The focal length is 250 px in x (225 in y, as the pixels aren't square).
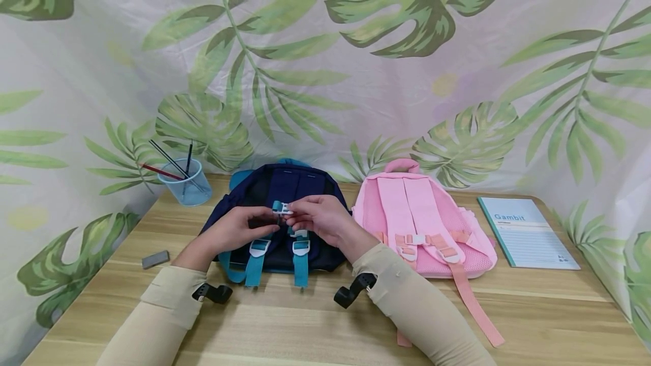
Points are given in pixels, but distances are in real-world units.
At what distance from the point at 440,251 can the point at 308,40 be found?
0.503 m

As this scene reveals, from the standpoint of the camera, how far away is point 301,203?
0.424 meters

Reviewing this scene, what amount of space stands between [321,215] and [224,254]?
217 mm

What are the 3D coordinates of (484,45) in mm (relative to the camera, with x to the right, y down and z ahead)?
(252, -264, 424)

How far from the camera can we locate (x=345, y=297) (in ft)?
1.207

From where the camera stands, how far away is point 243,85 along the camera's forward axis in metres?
0.479

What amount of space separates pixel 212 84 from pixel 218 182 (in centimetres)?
29.8

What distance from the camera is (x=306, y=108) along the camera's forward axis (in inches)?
21.87

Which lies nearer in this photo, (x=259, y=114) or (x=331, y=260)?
(x=331, y=260)

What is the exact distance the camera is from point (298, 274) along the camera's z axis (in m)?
0.447

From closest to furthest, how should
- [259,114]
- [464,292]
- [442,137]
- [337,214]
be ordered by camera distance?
[337,214]
[464,292]
[259,114]
[442,137]

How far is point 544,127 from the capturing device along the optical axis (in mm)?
531

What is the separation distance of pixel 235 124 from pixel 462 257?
1.832ft

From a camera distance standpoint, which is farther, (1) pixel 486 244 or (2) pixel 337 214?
(1) pixel 486 244

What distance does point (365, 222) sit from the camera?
1.753 feet

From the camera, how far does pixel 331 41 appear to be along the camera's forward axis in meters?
0.441

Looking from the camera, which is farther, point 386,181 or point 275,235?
point 386,181

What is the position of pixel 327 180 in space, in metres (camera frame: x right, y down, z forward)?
(-0.025, -0.007, 0.631)

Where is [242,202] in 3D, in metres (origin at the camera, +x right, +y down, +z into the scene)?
(-0.221, 0.049, 0.577)

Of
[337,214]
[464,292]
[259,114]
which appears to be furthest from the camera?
[259,114]

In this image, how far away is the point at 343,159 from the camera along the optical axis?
0.663 m

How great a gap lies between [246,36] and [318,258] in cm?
45.5

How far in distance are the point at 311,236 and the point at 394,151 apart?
0.331 meters
